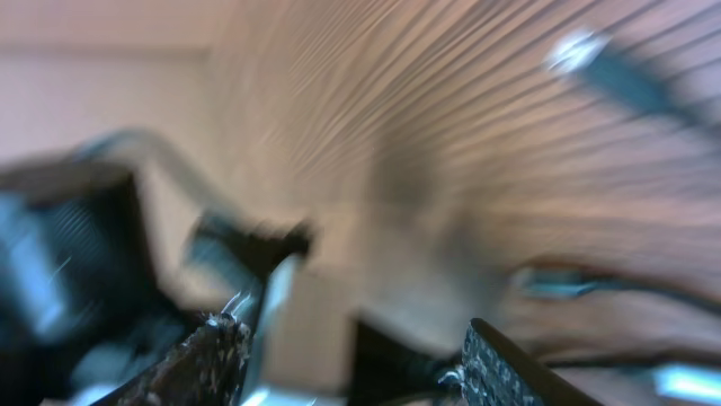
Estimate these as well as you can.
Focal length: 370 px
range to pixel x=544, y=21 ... 0.133 m
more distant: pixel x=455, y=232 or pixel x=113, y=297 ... Pixel x=455, y=232
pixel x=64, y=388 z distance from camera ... 0.149 m
